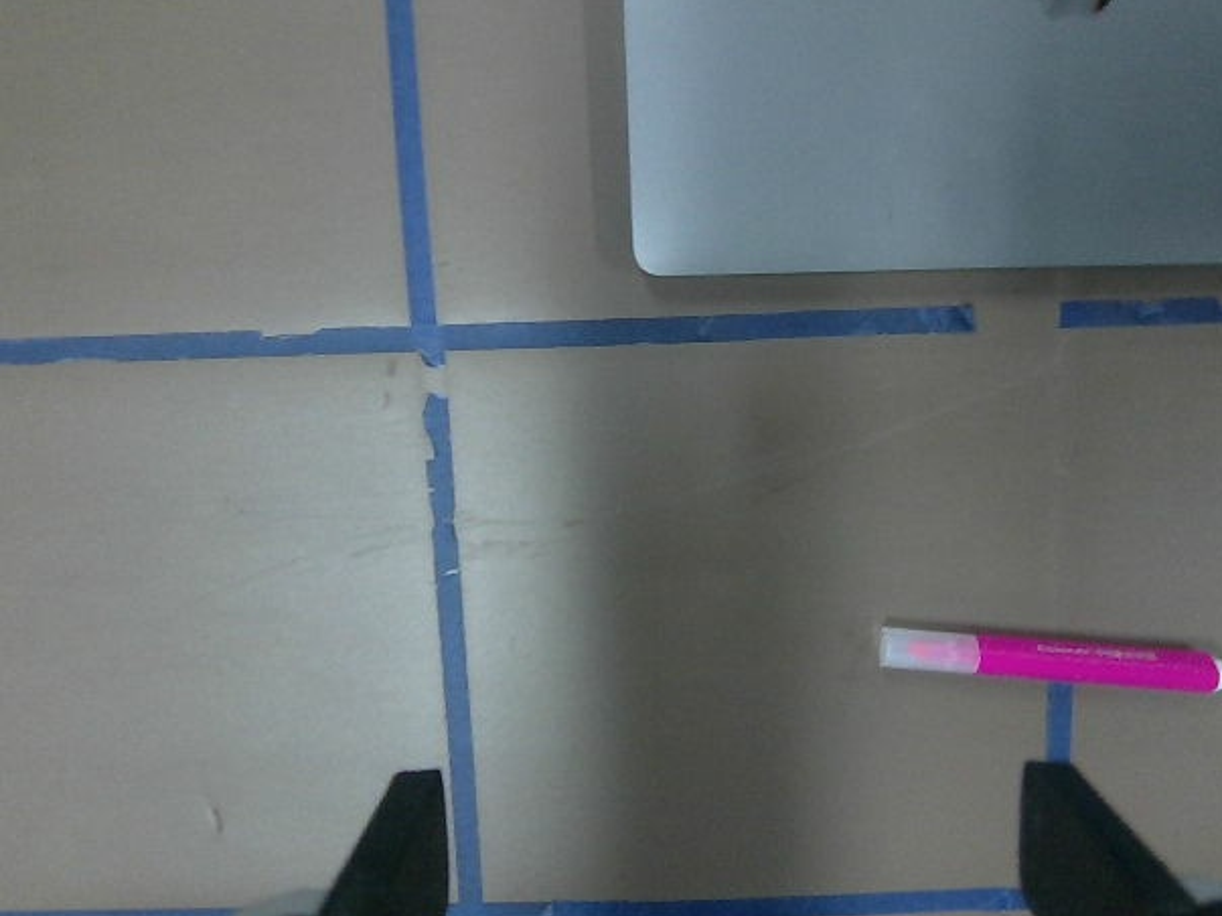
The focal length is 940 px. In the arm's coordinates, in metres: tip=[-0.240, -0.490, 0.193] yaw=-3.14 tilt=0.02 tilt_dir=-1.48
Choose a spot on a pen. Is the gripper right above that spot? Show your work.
Pen: pixel (1052, 661)
Spot straight below the gripper: (690, 546)
Gap right in the image ≈ 0.139 m
Gap up in the image ≈ -0.047 m
Image right, in the arm's axes = (cos(yaw), sin(yaw)) = (cos(-3.14), sin(-3.14)) = (-1.000, -0.002)
Image up, in the arm's axes = (-sin(yaw), cos(yaw)) = (0.002, -1.000)
Move = gap right * image right + gap up * image up = 0.139 * (-1.000, -0.002) + (-0.047) * (0.002, -1.000) = (-0.139, 0.047) m
Goal = tip + move = (-0.240, -0.490) + (-0.139, 0.047) = (-0.379, -0.443) m
Distance to move = sqrt((-0.139)^2 + 0.047^2) = 0.147 m
Lined up (within 0.02 m)? 0.147 >= 0.02, so no
